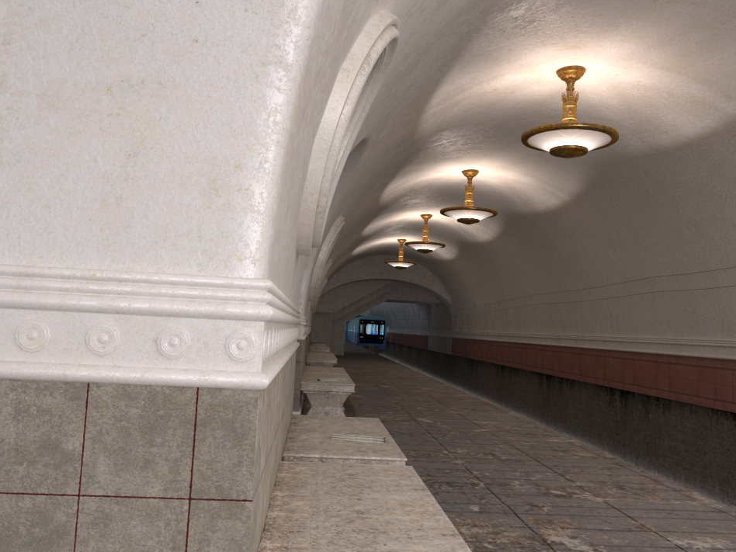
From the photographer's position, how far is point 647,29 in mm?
6293

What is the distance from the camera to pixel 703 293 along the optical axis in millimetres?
9596

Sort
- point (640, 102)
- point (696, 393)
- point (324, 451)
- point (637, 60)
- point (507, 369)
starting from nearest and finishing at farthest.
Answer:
point (324, 451) → point (637, 60) → point (640, 102) → point (696, 393) → point (507, 369)

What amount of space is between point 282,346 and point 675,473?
9.71m

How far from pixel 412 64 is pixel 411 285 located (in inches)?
944

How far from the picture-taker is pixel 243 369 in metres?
1.63

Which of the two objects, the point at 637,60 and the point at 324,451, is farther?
the point at 637,60

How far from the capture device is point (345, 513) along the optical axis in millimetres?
2319

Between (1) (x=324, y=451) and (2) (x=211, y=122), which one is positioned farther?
(1) (x=324, y=451)

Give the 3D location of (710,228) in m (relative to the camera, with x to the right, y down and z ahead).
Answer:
(4.45, -0.62, 8.91)

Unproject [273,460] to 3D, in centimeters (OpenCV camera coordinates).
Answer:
(-34, 67, 252)

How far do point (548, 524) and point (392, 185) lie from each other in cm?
821

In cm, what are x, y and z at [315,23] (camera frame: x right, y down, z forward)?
(-13, -63, 171)

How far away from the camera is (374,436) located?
3820 millimetres

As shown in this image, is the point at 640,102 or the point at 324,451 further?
the point at 640,102

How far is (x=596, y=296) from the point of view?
13.2 metres

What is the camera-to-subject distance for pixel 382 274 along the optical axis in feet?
86.7

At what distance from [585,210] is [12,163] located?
36.4 ft

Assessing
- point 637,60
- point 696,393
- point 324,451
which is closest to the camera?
point 324,451

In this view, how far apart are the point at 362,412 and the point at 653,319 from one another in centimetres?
512

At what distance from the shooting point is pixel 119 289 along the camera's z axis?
5.29 ft

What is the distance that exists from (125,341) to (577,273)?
13.0m

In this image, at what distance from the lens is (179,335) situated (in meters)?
1.62
